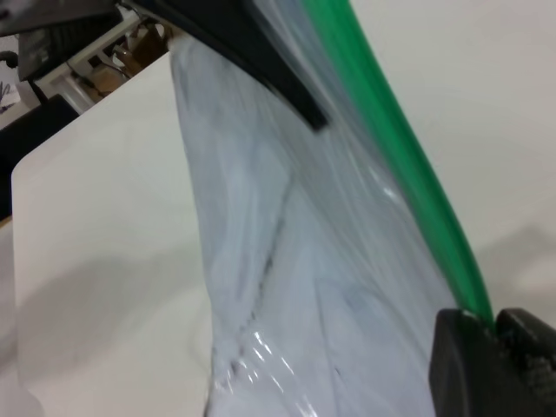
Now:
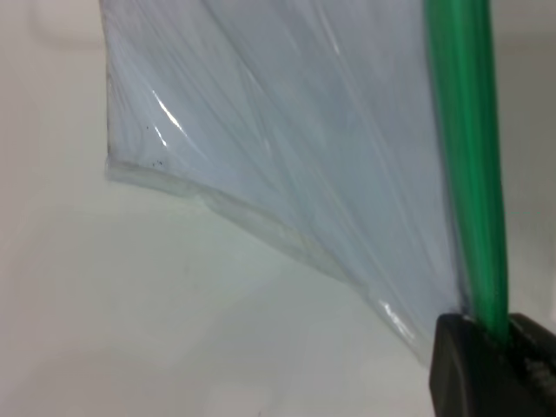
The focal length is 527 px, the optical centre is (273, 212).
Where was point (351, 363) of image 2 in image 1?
out of view
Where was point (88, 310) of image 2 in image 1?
out of view
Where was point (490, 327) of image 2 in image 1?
on the gripper
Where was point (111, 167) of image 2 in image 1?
out of view
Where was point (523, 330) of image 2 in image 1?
on the gripper
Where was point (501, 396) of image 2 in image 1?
on the gripper
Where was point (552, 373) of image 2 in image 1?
on the gripper
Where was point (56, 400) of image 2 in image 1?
out of view
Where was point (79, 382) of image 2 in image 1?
out of view
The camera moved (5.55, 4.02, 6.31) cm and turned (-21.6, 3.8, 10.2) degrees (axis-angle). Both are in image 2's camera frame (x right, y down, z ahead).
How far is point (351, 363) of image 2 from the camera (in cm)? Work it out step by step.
Match in image 1: out of view, so can't triangulate
Depth ≈ 20.4 cm
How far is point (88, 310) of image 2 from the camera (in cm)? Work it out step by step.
Match in image 1: out of view, so can't triangulate
Depth ≈ 27.8 cm
